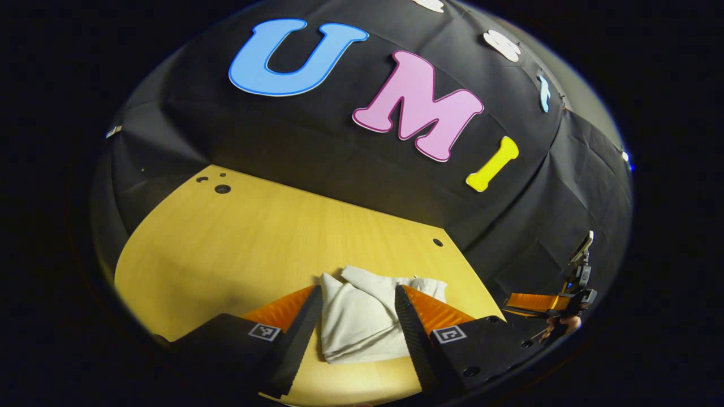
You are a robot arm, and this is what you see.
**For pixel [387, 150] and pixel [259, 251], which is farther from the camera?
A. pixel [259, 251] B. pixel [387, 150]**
B. pixel [387, 150]

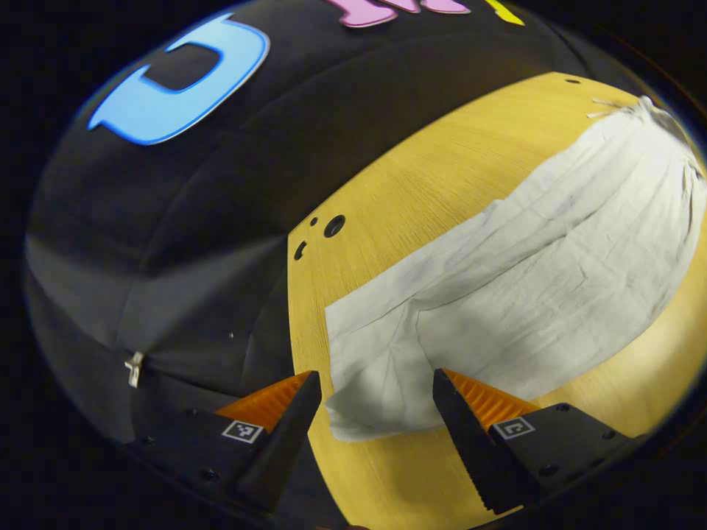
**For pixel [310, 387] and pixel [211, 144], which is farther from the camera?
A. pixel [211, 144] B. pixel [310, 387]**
A. pixel [211, 144]

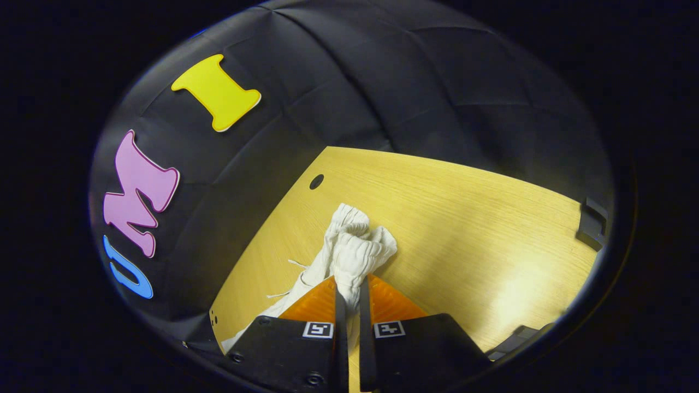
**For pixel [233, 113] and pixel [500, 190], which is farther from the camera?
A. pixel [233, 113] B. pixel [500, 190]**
A. pixel [233, 113]

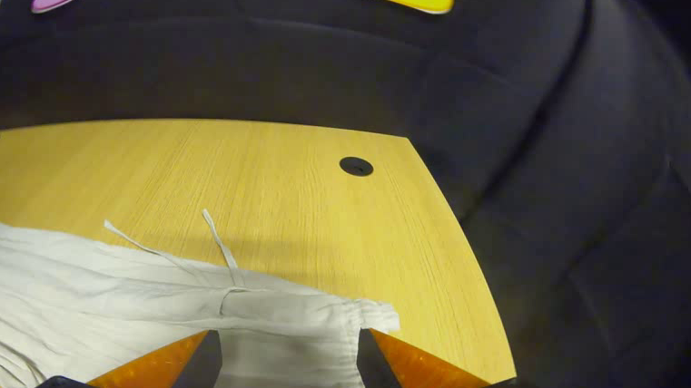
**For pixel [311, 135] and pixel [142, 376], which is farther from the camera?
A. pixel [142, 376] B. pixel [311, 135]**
B. pixel [311, 135]

